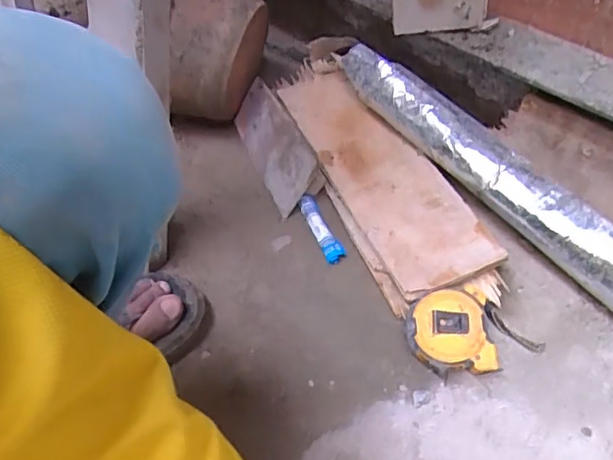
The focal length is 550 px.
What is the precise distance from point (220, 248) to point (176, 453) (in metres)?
0.431

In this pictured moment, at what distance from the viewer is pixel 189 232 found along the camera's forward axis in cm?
67.2

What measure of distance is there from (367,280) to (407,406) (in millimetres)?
144

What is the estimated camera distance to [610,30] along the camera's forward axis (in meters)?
0.573

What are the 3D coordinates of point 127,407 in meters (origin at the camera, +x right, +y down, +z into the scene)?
(-0.069, 0.068, 0.211)

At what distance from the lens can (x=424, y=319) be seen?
0.516m

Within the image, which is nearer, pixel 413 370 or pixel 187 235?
pixel 413 370

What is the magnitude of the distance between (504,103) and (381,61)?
0.521 ft

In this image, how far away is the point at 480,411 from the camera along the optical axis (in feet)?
1.645

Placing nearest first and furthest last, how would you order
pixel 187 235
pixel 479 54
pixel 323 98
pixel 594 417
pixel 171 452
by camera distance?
1. pixel 171 452
2. pixel 594 417
3. pixel 479 54
4. pixel 187 235
5. pixel 323 98

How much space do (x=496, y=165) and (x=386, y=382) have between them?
261 mm

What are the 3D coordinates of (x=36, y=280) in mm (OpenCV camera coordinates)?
(-90, 17, 185)

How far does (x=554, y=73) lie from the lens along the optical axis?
0.564 metres

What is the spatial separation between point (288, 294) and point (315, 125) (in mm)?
228

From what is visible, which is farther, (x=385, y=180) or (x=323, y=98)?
(x=323, y=98)

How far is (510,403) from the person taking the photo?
0.504 metres

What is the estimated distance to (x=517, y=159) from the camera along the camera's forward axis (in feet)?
1.936

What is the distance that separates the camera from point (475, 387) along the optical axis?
0.516m

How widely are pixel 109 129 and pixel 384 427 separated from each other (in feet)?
1.283

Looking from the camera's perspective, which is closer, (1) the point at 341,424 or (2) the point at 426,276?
(1) the point at 341,424

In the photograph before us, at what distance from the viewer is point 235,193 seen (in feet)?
2.315

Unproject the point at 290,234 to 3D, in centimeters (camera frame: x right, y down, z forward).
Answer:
(-1.9, 0.5, 65.0)

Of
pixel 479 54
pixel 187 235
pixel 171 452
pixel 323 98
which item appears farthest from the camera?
pixel 323 98
